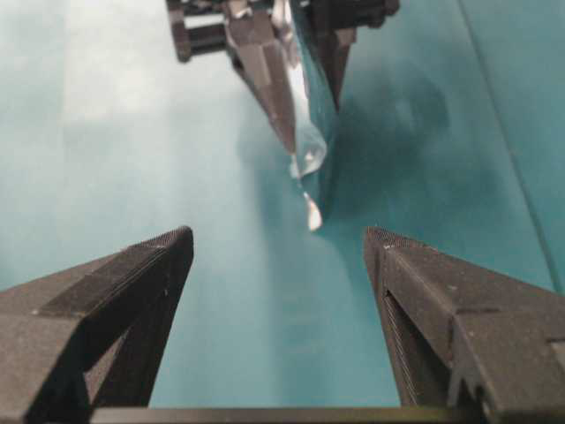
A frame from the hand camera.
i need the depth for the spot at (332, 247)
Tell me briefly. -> Somewhere near 15.5in.
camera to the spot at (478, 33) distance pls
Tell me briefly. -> Estimated at 17.4in.
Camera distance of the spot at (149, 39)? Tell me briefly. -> The spot at (149, 39) sits about 19.1in away.
